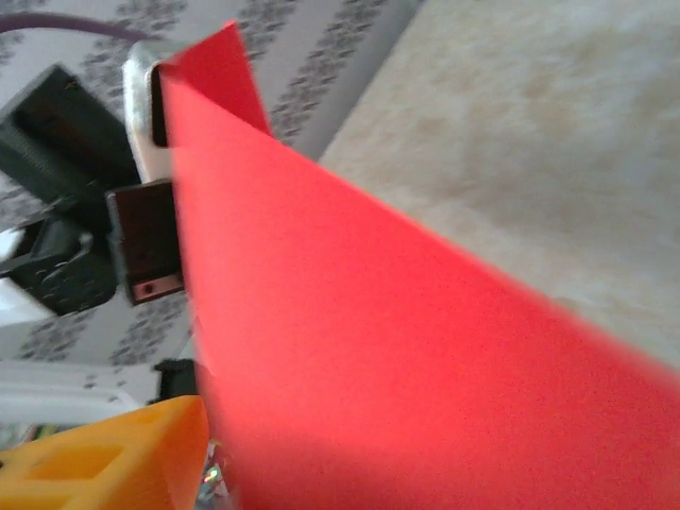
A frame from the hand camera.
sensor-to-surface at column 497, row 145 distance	48.7 cm.
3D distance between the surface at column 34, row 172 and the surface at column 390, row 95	57.0 cm.
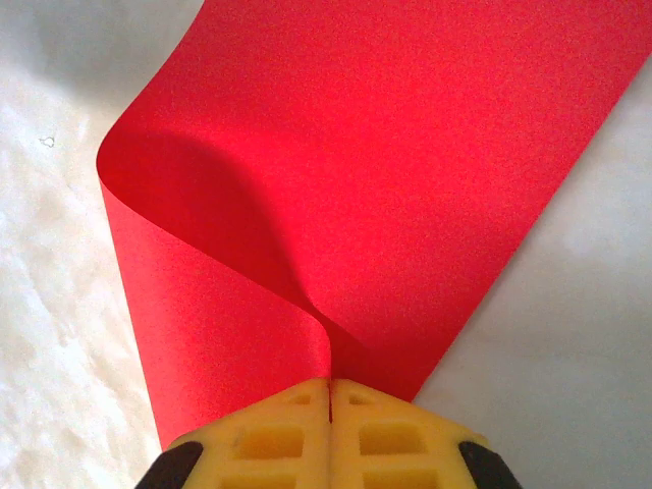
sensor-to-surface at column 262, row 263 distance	9.5 cm.
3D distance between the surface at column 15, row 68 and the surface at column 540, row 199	17.0 cm.
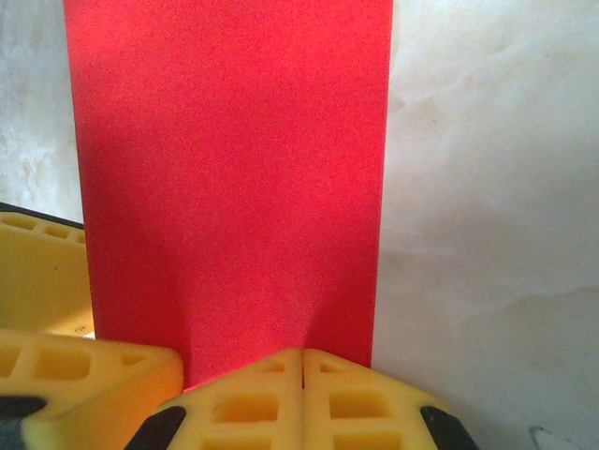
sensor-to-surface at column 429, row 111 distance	6.7 cm.
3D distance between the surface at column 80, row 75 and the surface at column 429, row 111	10.2 cm.
